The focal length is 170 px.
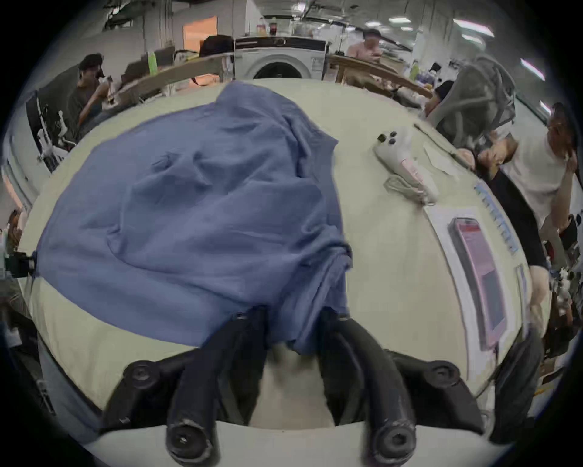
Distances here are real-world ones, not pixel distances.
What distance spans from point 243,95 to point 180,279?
1.033ft

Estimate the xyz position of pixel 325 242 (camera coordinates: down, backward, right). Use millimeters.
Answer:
(6, -117, 23)

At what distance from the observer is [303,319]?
9.1cm

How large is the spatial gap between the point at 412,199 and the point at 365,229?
0.094 meters

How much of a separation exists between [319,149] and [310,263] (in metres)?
0.139

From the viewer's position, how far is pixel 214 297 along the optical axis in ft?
0.325

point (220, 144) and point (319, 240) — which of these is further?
point (220, 144)

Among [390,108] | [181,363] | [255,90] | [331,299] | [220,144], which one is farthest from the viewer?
[390,108]

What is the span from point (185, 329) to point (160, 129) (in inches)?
13.75

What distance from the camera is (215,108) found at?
248 mm

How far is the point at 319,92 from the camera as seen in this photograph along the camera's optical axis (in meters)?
0.415

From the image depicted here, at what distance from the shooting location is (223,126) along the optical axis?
0.653 ft

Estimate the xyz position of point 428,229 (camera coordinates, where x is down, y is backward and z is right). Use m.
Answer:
(-0.005, -0.152, 0.151)

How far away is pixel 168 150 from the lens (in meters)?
0.174

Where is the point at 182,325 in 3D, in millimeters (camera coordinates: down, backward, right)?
(60, -88, -72)

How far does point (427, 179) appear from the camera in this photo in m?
0.164

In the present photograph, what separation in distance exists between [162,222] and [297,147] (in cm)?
15.2

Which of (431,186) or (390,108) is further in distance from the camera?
(390,108)

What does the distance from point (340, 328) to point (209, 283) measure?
82 millimetres

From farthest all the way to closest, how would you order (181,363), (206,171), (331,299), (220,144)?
1. (220,144)
2. (206,171)
3. (331,299)
4. (181,363)

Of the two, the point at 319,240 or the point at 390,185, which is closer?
the point at 319,240

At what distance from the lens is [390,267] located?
4.92 inches

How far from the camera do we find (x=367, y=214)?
6.05 inches
